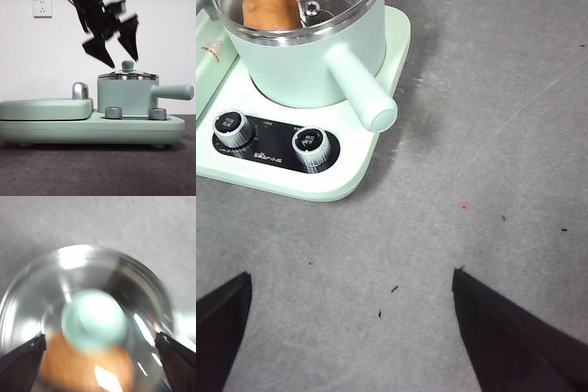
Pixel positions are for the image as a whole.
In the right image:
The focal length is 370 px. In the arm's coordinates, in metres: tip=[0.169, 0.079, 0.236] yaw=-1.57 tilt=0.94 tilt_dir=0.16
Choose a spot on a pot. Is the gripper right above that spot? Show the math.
Pot: pixel (307, 61)
Where the gripper would land: (401, 366)
Gap right in the picture ≈ -0.057 m
Gap up in the picture ≈ 0.226 m
Picture right, in the arm's axes = (cos(yaw), sin(yaw)) = (cos(-1.57), sin(-1.57)) = (0.001, -1.000)
Picture up, in the arm's axes = (-sin(yaw), cos(yaw)) = (1.000, 0.001)
Move = gap right × picture right + gap up × picture up = -0.057 × (0.001, -1.000) + 0.226 × (1.000, 0.001) = (0.226, 0.057) m
Goal = tip + move = (0.169, 0.079) + (0.226, 0.057) = (0.395, 0.136) m
Distance to move = √(0.226² + 0.057²) = 0.233 m
Lined up (within 0.02 m)? 0.233 ≥ 0.02, so no
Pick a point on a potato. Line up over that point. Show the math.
Potato: pixel (270, 12)
Where the gripper would land: (401, 366)
Gap right in the picture ≈ -0.089 m
Gap up in the picture ≈ 0.273 m
Picture right, in the arm's axes = (cos(yaw), sin(yaw)) = (cos(-1.57), sin(-1.57)) = (0.001, -1.000)
Picture up, in the arm's axes = (-sin(yaw), cos(yaw)) = (1.000, 0.001)
Move = gap right × picture right + gap up × picture up = -0.089 × (0.001, -1.000) + 0.273 × (1.000, 0.001) = (0.273, 0.089) m
Goal = tip + move = (0.169, 0.079) + (0.273, 0.089) = (0.442, 0.168) m
Distance to move = √(0.273² + 0.089²) = 0.287 m
Lined up before the move (within 0.02 m)? 0.287 ≥ 0.02, so no
